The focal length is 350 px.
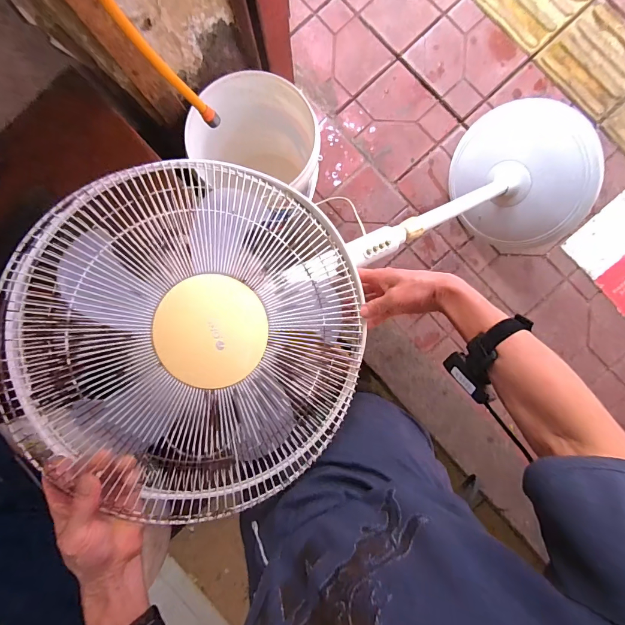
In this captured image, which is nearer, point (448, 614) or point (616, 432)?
point (448, 614)

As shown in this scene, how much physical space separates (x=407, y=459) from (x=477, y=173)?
2.843 feet

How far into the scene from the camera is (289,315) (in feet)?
1.39

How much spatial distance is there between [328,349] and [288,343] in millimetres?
55

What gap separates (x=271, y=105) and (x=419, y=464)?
868 millimetres

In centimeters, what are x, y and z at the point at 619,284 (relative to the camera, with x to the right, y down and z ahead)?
(92.0, -8.9, 110.1)

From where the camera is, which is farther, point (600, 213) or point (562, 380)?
point (600, 213)

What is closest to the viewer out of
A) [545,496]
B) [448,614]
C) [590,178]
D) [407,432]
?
[448,614]

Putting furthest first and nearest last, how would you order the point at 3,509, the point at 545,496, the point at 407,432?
the point at 3,509, the point at 407,432, the point at 545,496

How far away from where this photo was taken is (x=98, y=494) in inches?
13.43

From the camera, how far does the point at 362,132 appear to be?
3.678 feet

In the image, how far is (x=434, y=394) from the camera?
112.9 cm

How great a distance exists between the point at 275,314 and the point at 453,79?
44.35 inches

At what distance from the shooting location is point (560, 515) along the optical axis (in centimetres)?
26.4

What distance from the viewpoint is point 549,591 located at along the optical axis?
0.759 feet

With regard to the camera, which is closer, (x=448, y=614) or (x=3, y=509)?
(x=448, y=614)

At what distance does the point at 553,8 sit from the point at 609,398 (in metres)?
1.21

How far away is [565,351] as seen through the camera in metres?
1.13

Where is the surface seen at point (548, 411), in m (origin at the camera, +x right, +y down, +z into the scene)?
(0.232, 0.097, 0.361)

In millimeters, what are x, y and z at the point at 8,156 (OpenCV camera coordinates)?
(-609, -313, 663)

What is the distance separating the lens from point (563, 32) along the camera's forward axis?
1.09 meters

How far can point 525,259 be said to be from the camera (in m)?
1.14

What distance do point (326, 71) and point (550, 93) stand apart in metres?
0.70
